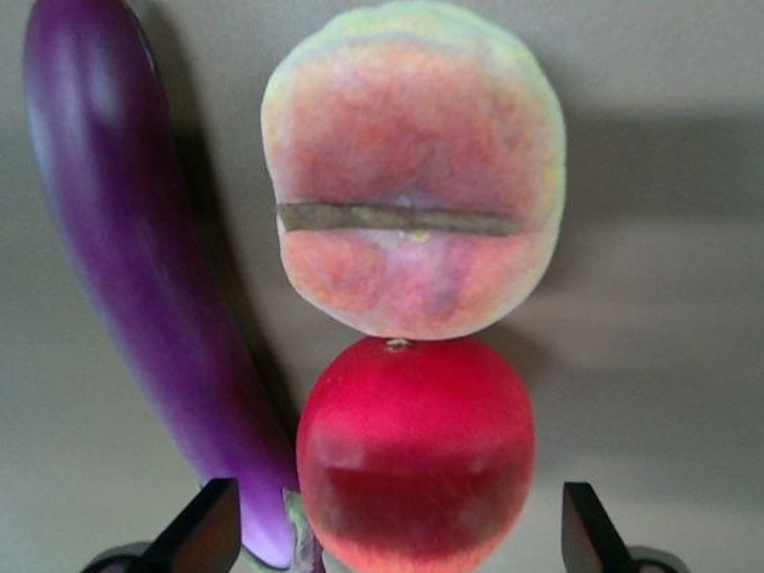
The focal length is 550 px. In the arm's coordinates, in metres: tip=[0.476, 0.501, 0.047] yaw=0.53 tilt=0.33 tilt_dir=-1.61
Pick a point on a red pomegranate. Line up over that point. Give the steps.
Red pomegranate: pixel (413, 478)
Going straight down, the gripper lands at: (406, 494)
Gap right in the picture ~ 0.007 m
Gap up in the picture ~ 0.017 m
Picture right, in the arm's axes = (cos(yaw), sin(yaw)) = (cos(0.53), sin(0.53)) = (0.863, 0.506)
Picture up, in the arm's axes = (-sin(yaw), cos(yaw)) = (-0.506, 0.863)
Move = gap right * picture right + gap up * picture up = 0.007 * (0.863, 0.506) + 0.017 * (-0.506, 0.863) = (-0.003, 0.018) m
New position = tip + move = (0.476, 0.501) + (-0.003, 0.018) = (0.473, 0.519) m
Distance to move = sqrt((-0.003)**2 + 0.018**2) = 0.018 m
Lined up already (within 0.02 m)? 0.018 < 0.02, so yes
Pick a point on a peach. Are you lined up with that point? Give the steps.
Peach: pixel (412, 166)
Going straight down, the gripper lands at: (406, 494)
Gap right in the picture ~ 0.008 m
Gap up in the picture ~ 0.099 m
Picture right, in the arm's axes = (cos(yaw), sin(yaw)) = (cos(0.53), sin(0.53)) = (0.863, 0.506)
Picture up, in the arm's axes = (-sin(yaw), cos(yaw)) = (-0.506, 0.863)
Move = gap right * picture right + gap up * picture up = 0.008 * (0.863, 0.506) + 0.099 * (-0.506, 0.863) = (-0.043, 0.089) m
New position = tip + move = (0.476, 0.501) + (-0.043, 0.089) = (0.433, 0.590) m
Distance to move = sqrt((-0.043)**2 + 0.089**2) = 0.099 m
Lined up (within 0.02 m)? 0.099 >= 0.02, so no
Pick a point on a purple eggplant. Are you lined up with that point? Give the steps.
Purple eggplant: pixel (135, 266)
Going straight down, the gripper lands at: (406, 494)
Gap right in the picture ~ -0.090 m
Gap up in the picture ~ 0.061 m
Picture right, in the arm's axes = (cos(yaw), sin(yaw)) = (cos(0.53), sin(0.53)) = (0.863, 0.506)
Picture up, in the arm's axes = (-sin(yaw), cos(yaw)) = (-0.506, 0.863)
Move = gap right * picture right + gap up * picture up = -0.090 * (0.863, 0.506) + 0.061 * (-0.506, 0.863) = (-0.109, 0.007) m
New position = tip + move = (0.476, 0.501) + (-0.109, 0.007) = (0.367, 0.508) m
Distance to move = sqrt((-0.109)**2 + 0.007**2) = 0.109 m
Lined up (within 0.02 m)? 0.109 >= 0.02, so no
